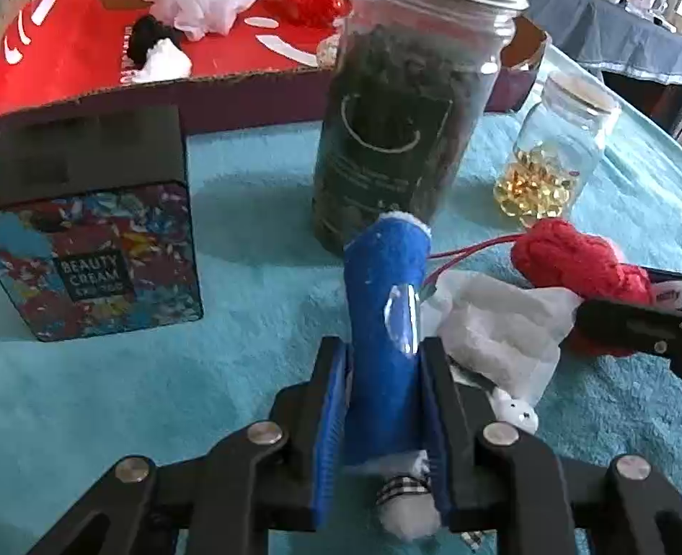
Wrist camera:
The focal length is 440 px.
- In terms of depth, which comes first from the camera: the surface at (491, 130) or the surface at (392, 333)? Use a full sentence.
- Comparing how far the surface at (491, 130) and the surface at (392, 333) are from the camera, the nearer is the surface at (392, 333).
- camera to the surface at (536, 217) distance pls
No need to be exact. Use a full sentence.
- The distance between the lens and the surface at (536, 217) is 21 cm.
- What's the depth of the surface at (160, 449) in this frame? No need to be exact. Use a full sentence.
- The estimated depth of the surface at (160, 449) from the camera is 12 cm.
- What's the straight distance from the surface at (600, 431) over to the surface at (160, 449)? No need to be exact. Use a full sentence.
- In the real scene, the surface at (600, 431) and the surface at (160, 449) are separated by 16 cm, point to point.
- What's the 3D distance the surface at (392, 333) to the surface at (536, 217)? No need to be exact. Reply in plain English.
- Straight-line distance, the surface at (392, 333) to the surface at (536, 217): 14 cm.
